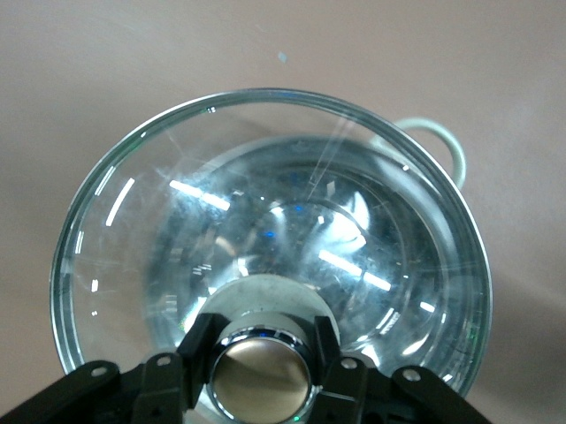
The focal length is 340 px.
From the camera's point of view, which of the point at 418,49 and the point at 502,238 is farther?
the point at 502,238

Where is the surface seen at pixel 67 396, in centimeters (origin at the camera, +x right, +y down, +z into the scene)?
(-6.1, 5.1, 9.5)

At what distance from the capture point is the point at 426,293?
0.213 m

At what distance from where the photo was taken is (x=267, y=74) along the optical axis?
346 mm

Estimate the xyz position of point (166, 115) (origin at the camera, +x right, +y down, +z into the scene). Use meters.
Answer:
(-0.063, -0.053, 0.181)

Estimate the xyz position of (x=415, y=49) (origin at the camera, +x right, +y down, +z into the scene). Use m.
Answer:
(0.129, -0.167, 0.340)

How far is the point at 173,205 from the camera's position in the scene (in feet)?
0.709

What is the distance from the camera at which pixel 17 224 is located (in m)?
0.375

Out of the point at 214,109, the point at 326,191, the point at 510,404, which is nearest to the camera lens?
the point at 214,109

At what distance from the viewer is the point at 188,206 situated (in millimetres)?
219

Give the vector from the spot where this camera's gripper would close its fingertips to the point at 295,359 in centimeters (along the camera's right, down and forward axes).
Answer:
(1.4, -0.7, -3.3)

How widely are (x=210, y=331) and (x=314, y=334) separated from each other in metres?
0.046

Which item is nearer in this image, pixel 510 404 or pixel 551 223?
pixel 551 223

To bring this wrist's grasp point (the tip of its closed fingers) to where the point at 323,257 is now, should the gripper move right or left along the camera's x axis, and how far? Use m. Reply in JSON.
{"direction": "right", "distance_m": 0.035}

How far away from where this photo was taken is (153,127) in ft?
0.596

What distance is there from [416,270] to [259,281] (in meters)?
0.109

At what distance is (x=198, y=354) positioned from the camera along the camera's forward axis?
0.129 m

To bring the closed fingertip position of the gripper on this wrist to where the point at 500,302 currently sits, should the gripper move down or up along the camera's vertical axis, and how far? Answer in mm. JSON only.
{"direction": "down", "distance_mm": 35}

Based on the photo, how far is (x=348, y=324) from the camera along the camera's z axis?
0.227 m

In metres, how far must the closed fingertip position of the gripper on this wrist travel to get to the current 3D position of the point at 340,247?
0.089

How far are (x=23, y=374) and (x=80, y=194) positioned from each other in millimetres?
356

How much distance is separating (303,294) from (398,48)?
0.291m

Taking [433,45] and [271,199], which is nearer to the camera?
[271,199]

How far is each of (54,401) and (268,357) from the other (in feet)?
0.226

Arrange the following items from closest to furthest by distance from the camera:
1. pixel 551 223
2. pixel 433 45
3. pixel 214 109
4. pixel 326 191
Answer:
pixel 214 109 → pixel 326 191 → pixel 433 45 → pixel 551 223

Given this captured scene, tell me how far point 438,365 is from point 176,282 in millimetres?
171

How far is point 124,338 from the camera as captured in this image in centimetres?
21.4
